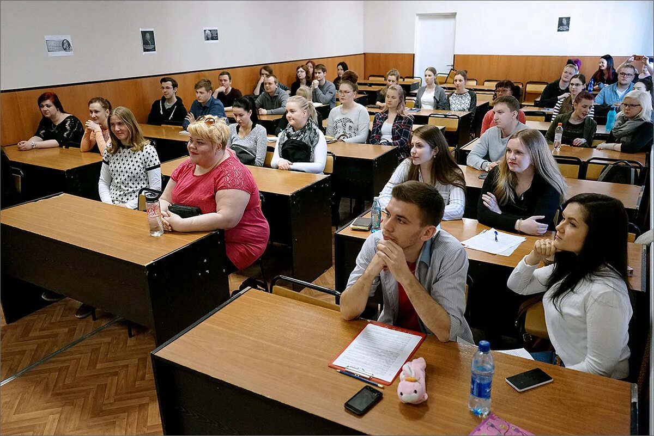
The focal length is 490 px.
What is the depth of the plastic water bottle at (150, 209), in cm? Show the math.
Edges: (150, 188), (154, 236)
Actual size ~ 27.4 cm
Apparent size = sqrt((154 - 150)**2 + (236 - 188)**2) = 48 px
Distance = focal length * actual size / apparent size = 490 * 27.4 / 48 = 279.7 cm
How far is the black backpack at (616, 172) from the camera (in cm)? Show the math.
Edges: (601, 170), (636, 174)
Actual size ~ 30.6 cm
Apparent size = sqrt((636 - 601)**2 + (174 - 170)**2) = 35 px
Distance = focal length * actual size / apparent size = 490 * 30.6 / 35 = 428.4 cm
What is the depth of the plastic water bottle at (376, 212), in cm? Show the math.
Edges: (376, 196), (375, 231)
Actual size ~ 22.2 cm
Apparent size = sqrt((376 - 375)**2 + (231 - 196)**2) = 35 px
Distance = focal length * actual size / apparent size = 490 * 22.2 / 35 = 310.8 cm
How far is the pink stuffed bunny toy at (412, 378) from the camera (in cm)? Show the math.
Edges: (413, 359), (415, 404)
Actual size ~ 14.2 cm
Apparent size = sqrt((415 - 413)**2 + (404 - 359)**2) = 45 px
Distance = focal length * actual size / apparent size = 490 * 14.2 / 45 = 154.6 cm
